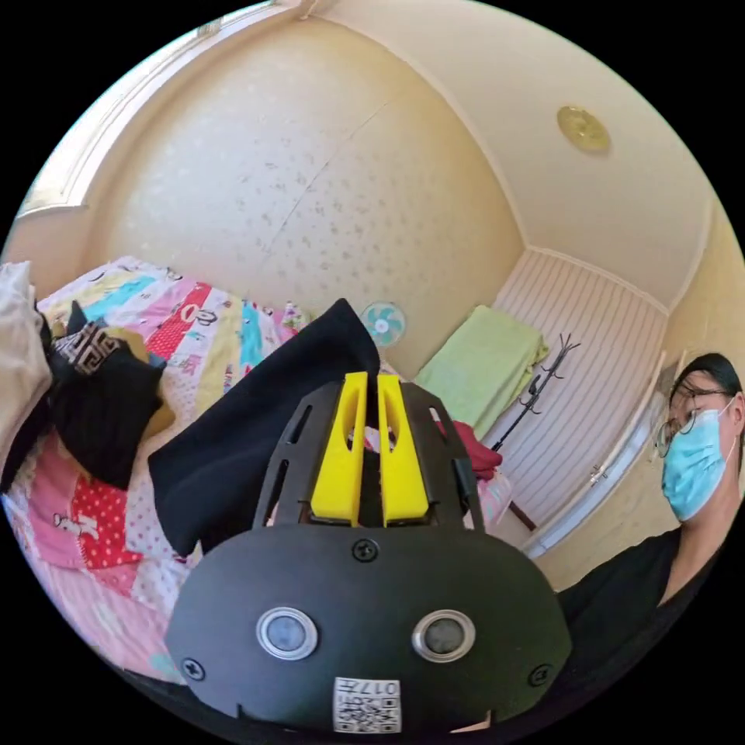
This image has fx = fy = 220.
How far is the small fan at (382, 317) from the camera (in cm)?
187.5
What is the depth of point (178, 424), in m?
0.413
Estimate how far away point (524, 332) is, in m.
2.347
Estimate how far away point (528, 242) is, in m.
2.507
